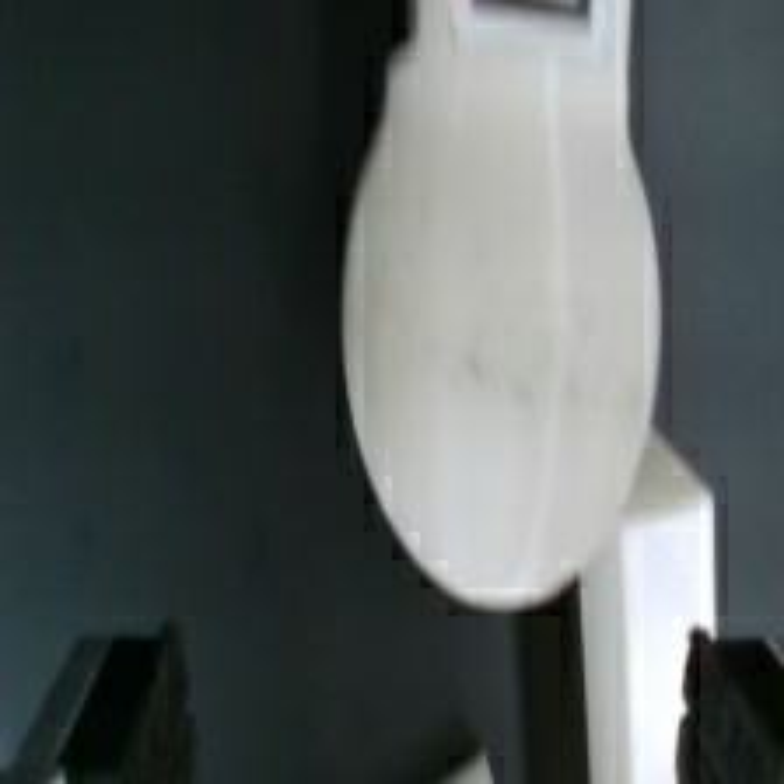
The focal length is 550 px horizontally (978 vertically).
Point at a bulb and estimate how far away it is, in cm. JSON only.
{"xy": [502, 285], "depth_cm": 8.3}
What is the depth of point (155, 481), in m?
0.14
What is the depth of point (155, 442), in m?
0.14
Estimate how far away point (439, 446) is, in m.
0.09
